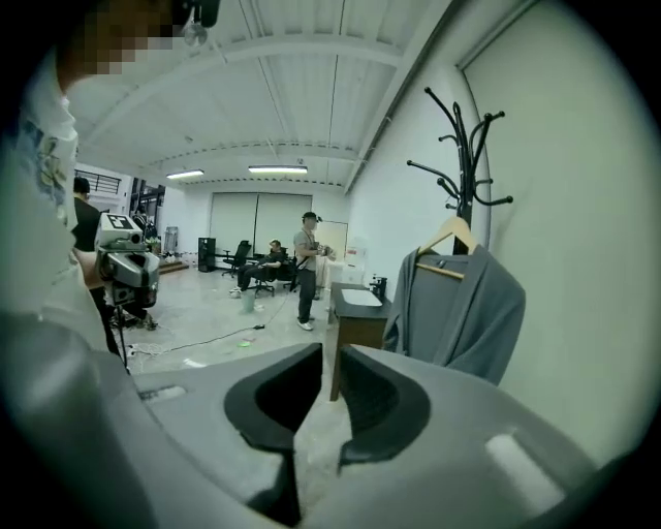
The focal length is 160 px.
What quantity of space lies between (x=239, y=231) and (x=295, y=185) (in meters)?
2.246

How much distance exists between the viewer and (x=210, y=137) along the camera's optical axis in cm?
190.9

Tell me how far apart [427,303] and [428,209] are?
71.4 cm

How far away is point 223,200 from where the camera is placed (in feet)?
13.649

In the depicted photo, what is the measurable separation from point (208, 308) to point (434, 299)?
9.493 feet

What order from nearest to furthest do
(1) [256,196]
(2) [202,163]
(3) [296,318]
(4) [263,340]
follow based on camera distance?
(4) [263,340], (3) [296,318], (2) [202,163], (1) [256,196]

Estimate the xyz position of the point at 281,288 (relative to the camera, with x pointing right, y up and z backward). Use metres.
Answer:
(-1.192, -0.612, -3.545)

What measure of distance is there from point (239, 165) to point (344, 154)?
2654mm

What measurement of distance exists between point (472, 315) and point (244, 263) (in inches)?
197.86

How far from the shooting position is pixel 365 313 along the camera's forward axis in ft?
3.204

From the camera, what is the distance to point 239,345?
143.9cm

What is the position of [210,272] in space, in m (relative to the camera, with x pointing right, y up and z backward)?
(-3.796, -0.293, -4.130)

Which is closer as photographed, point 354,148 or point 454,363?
point 454,363

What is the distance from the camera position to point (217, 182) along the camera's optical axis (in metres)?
4.032

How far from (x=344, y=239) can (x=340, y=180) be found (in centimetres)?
165.7

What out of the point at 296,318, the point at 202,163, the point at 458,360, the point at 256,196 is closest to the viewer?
the point at 458,360

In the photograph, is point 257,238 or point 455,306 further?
point 257,238

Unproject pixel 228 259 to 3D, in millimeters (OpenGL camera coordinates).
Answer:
(-3143, 92, -4239)

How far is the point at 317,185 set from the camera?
168.80 inches

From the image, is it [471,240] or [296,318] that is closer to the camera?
[471,240]

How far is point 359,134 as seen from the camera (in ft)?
6.591

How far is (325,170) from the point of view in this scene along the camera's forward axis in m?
3.488

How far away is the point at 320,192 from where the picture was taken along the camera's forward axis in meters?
4.321
